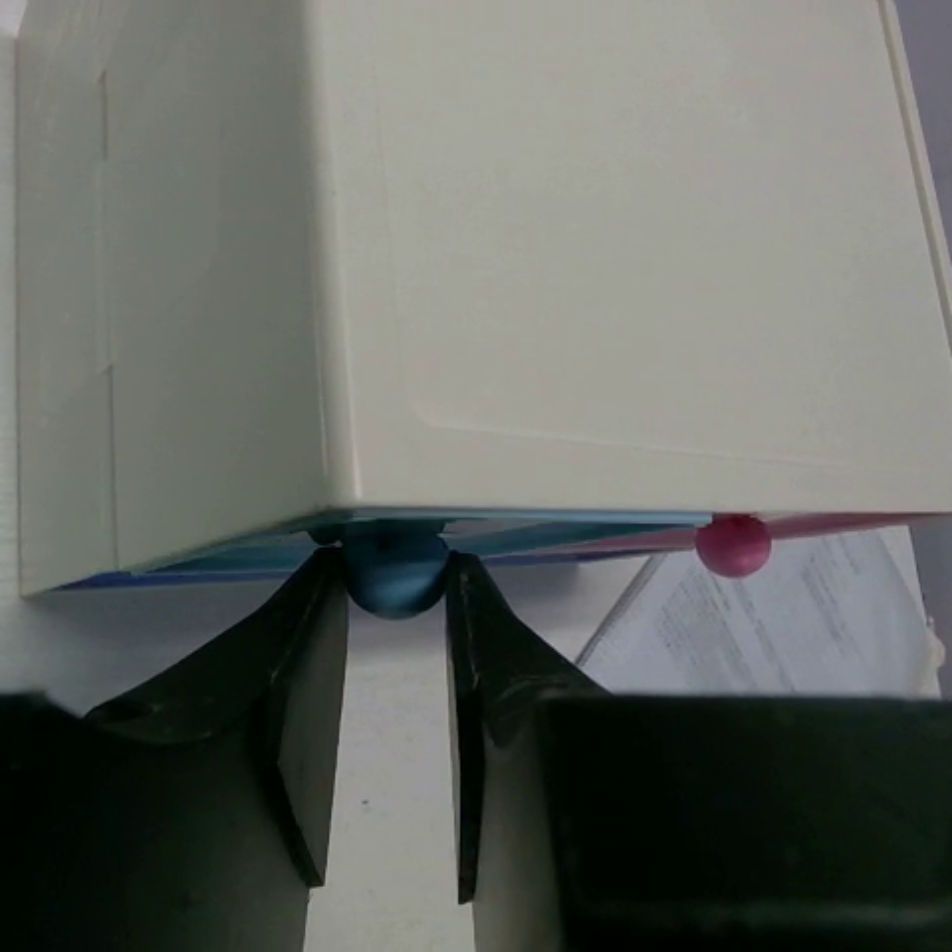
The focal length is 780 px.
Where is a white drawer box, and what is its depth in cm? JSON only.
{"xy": [447, 258], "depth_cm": 10.2}
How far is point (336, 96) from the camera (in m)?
0.10
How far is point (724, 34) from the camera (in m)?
0.17
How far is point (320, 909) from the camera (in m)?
0.24
